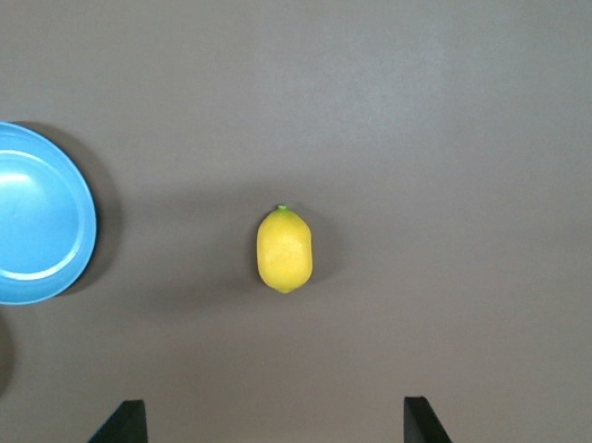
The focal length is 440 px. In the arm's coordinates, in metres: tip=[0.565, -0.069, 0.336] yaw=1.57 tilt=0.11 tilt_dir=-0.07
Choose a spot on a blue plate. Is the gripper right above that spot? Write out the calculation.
Blue plate: at (15, 211)
Where the gripper would land: (293, 242)
Gap right in the picture ≈ -0.306 m
Gap up in the picture ≈ 0.028 m
Picture right, in the arm's axes = (cos(yaw), sin(yaw)) = (cos(1.57), sin(1.57)) = (0.001, 1.000)
Picture up, in the arm's axes = (-sin(yaw), cos(yaw)) = (-1.000, 0.001)
Move = gap right × picture right + gap up × picture up = -0.306 × (0.001, 1.000) + 0.028 × (-1.000, 0.001) = (-0.028, -0.306) m
New position = tip + move = (0.565, -0.069) + (-0.028, -0.306) = (0.537, -0.375) m
Length of the move = √((-0.028)² + (-0.306)²) = 0.307 m
Lined up (within 0.02 m)? 0.307 ≥ 0.02, so no
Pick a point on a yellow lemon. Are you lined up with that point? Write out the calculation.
Yellow lemon: at (283, 251)
Where the gripper would land: (293, 242)
Gap right in the picture ≈ -0.010 m
Gap up in the picture ≈ -0.008 m
Picture right, in the arm's axes = (cos(yaw), sin(yaw)) = (cos(1.57), sin(1.57)) = (0.001, 1.000)
Picture up, in the arm's axes = (-sin(yaw), cos(yaw)) = (-1.000, 0.001)
Move = gap right × picture right + gap up × picture up = -0.010 × (0.001, 1.000) + (-0.008) × (-1.000, 0.001) = (0.008, -0.010) m
New position = tip + move = (0.565, -0.069) + (0.008, -0.010) = (0.573, -0.079) m
Length of the move = √(0.008² + (-0.010)²) = 0.013 m
Lined up (within 0.02 m)? 0.013 < 0.02, so yes
